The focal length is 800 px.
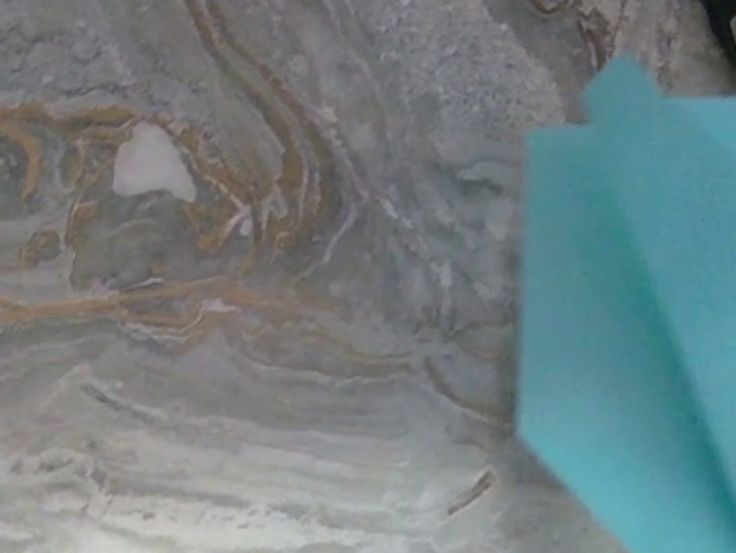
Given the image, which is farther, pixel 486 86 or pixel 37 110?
pixel 486 86

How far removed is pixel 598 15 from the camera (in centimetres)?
31.9

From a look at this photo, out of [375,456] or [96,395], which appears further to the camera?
[375,456]

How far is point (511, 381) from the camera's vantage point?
277 mm

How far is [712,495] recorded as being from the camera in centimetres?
23.5

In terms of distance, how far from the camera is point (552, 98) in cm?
29.7

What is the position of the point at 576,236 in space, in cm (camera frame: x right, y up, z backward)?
(6.4, 1.2, -25.5)

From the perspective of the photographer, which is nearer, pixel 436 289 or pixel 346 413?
pixel 346 413

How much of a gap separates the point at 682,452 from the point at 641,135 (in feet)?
0.304

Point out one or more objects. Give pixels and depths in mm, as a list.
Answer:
- paper plane (704, 395): 231 mm

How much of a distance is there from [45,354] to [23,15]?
0.238 feet

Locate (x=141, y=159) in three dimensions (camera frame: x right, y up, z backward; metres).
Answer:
(-0.053, 0.027, -0.185)

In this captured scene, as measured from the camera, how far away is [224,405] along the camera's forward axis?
19.8 centimetres

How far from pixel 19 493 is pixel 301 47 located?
0.439 feet

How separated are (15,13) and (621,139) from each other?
0.161m

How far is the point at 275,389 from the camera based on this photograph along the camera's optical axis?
0.209 metres

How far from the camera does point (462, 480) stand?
0.259 metres

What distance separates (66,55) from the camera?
0.569ft
